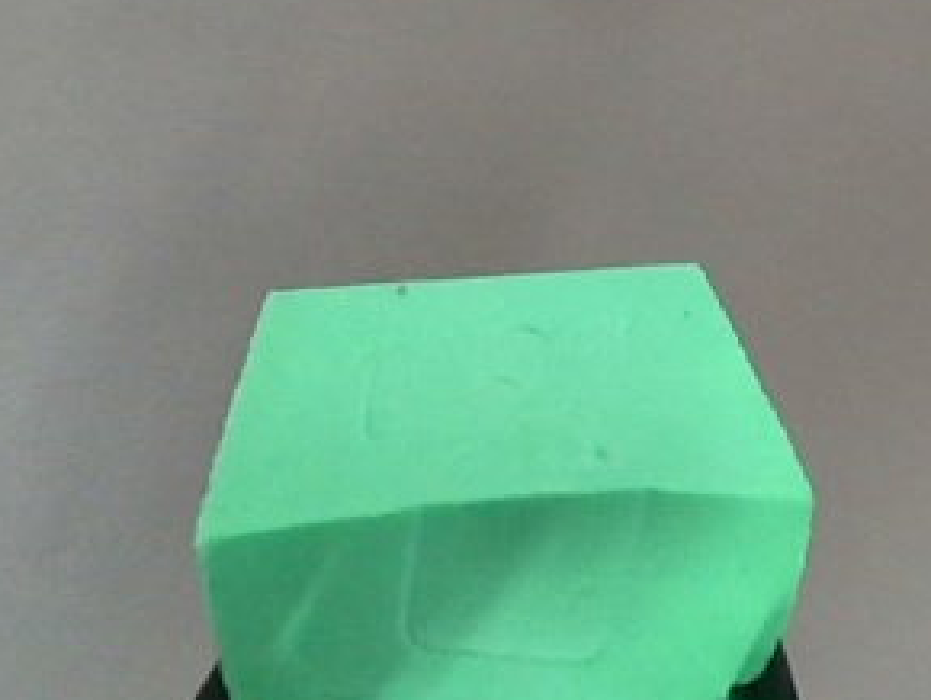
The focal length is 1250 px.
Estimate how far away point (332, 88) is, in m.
0.317
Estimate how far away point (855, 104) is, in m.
0.342
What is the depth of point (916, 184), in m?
0.353
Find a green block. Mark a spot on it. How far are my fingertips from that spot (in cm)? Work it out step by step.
Where the fingertips would meet: at (507, 666), depth ≈ 16.4 cm
Green block: at (505, 521), depth ≈ 12.1 cm
Forward = object depth - fingertip depth = 12.1 - 16.4 = -4.3 cm
Right of the fingertips ≈ 0.3 cm
Down from the fingertips ≈ -3.0 cm
Total distance = √(forward² + right² + down²) = √((-4.3)² + 0.3² + (-3.0)²) = 5.3 cm
